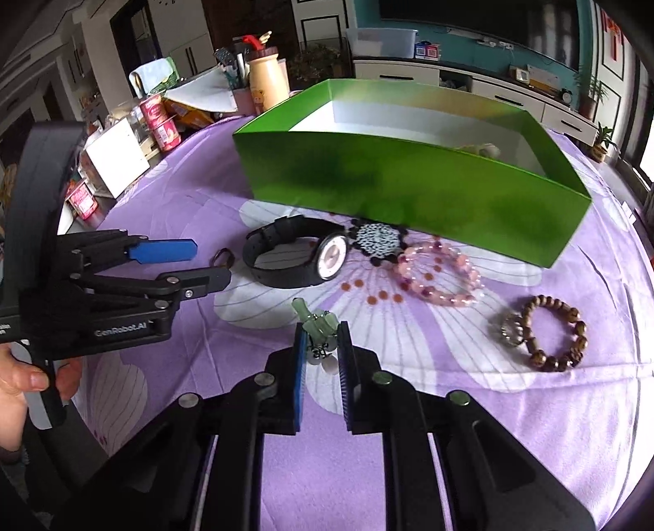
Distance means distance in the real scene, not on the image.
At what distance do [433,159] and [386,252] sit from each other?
75 mm

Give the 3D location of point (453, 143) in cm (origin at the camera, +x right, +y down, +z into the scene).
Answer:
(16.6, -16.0, 27.7)

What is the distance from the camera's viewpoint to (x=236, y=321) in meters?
0.159

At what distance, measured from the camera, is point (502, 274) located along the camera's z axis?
0.155m

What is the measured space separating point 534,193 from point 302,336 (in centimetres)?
16.1

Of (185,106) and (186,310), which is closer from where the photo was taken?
(186,310)

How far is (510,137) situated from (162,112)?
60.7 centimetres

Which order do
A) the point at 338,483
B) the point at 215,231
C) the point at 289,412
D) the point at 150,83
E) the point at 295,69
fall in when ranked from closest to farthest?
1. the point at 289,412
2. the point at 338,483
3. the point at 215,231
4. the point at 150,83
5. the point at 295,69

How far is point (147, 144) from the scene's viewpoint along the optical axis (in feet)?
1.345

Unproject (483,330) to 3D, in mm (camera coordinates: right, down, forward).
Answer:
(99, 41, 134)

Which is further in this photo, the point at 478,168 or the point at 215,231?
the point at 215,231

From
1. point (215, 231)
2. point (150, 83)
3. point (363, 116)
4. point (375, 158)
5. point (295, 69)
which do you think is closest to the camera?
point (375, 158)

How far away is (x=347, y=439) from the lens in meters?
0.108

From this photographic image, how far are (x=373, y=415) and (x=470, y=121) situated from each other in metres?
0.348

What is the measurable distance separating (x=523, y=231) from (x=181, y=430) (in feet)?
0.694

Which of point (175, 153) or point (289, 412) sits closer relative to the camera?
point (289, 412)

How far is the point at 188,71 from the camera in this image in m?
1.899

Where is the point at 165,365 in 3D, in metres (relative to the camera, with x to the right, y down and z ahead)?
(-0.112, 0.070, 0.140)

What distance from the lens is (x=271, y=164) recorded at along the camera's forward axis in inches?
7.59

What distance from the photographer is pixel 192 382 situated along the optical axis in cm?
13.2

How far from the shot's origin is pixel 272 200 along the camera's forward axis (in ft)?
0.750

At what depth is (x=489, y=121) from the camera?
9.46 inches
